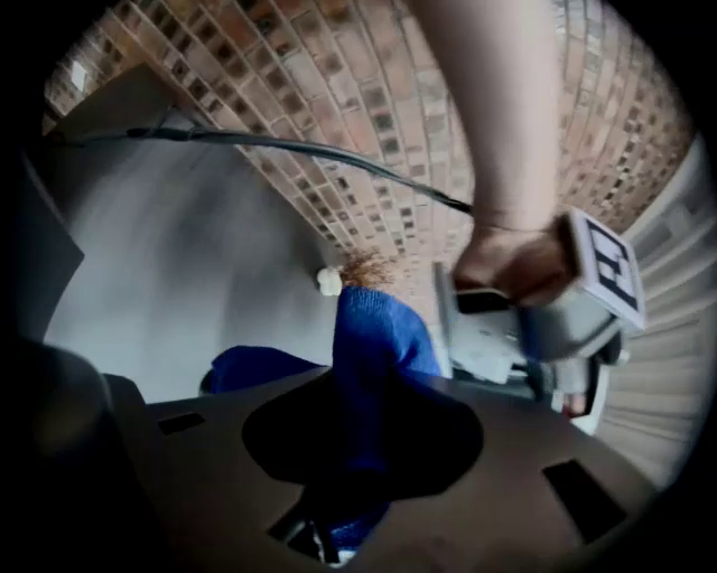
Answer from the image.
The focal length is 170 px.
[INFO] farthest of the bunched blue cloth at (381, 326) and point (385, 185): point (385, 185)
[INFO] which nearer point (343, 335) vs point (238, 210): point (343, 335)
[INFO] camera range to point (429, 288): 134.8 centimeters
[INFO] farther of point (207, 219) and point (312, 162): point (312, 162)
